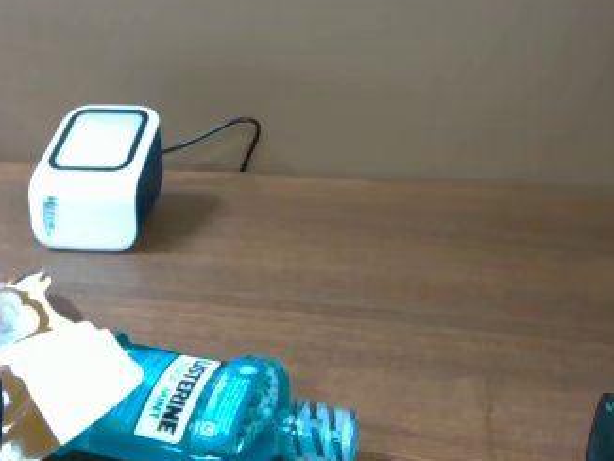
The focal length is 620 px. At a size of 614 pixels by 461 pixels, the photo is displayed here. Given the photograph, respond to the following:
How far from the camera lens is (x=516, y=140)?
592 mm

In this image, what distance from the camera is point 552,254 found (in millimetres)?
499

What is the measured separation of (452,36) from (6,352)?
44.2cm

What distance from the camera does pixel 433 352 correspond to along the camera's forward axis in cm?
39.4

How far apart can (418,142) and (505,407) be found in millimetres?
312

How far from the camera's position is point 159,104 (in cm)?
61.3

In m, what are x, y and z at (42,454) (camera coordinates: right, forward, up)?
(-0.116, 0.271, -0.098)

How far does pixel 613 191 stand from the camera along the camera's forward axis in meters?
0.598

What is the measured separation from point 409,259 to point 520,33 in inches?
9.21

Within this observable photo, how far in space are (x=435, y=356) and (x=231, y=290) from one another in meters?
0.154

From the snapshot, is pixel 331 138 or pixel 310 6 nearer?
pixel 310 6

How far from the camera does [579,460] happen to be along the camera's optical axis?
1.057 feet

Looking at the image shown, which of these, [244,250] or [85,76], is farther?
[85,76]

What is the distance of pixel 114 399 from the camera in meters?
0.287

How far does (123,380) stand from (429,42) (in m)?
0.408

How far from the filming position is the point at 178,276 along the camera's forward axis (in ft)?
1.536

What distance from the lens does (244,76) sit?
589mm

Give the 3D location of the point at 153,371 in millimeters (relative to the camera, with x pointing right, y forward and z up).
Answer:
(-76, 308, -70)

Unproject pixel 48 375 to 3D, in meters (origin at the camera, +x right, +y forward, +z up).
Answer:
(-0.125, 0.297, -0.070)

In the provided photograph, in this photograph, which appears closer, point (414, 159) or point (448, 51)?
point (448, 51)

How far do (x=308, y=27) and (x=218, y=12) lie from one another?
86 millimetres

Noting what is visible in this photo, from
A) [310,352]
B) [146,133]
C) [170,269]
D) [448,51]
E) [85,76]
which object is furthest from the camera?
[85,76]

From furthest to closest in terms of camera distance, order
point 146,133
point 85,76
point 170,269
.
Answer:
point 85,76 → point 146,133 → point 170,269
